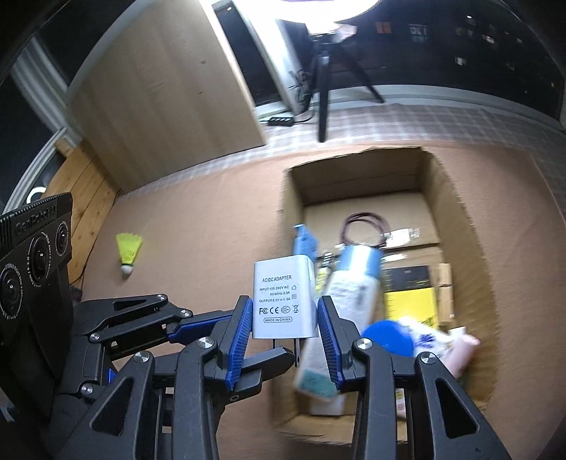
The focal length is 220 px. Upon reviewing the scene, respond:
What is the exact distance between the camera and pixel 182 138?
408 millimetres

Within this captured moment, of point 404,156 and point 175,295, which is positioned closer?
point 404,156

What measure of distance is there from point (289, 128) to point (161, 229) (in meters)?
0.327

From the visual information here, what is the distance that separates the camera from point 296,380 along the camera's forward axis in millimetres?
157

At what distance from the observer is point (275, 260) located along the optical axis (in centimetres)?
12.2

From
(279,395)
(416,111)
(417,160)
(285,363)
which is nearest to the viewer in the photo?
(285,363)

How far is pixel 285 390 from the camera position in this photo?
14.5 centimetres

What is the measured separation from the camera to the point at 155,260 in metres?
0.346

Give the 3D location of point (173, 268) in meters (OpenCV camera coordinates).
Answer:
(-0.179, 0.036, 0.319)

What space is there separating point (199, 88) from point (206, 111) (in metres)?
0.052

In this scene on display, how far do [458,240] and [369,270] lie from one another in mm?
93

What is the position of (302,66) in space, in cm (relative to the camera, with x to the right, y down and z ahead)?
(3.7, -35.6, 32.4)

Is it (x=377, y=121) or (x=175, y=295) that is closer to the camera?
(x=175, y=295)

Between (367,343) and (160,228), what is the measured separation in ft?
1.400

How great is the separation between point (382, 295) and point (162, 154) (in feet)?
1.805

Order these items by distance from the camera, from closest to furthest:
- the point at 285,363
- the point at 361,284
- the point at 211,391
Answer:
the point at 211,391, the point at 285,363, the point at 361,284

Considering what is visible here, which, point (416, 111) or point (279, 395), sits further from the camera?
point (416, 111)

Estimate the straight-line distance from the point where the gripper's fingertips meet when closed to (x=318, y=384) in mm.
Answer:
81

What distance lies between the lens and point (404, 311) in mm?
171

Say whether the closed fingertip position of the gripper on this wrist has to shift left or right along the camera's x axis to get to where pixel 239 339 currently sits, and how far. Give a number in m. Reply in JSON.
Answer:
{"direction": "left", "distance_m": 0.020}

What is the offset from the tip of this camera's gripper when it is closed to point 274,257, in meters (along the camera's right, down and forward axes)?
(-0.013, -0.022, 0.133)

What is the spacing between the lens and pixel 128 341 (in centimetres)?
9.4

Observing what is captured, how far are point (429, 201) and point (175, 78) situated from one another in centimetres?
47.3

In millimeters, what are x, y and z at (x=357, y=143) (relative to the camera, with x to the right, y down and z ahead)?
(119, -165, 311)

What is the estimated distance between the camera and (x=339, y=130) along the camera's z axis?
1.134 ft

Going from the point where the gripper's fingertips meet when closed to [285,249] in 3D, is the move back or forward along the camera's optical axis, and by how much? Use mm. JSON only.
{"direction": "forward", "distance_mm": 66}

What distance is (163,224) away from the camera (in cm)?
39.1
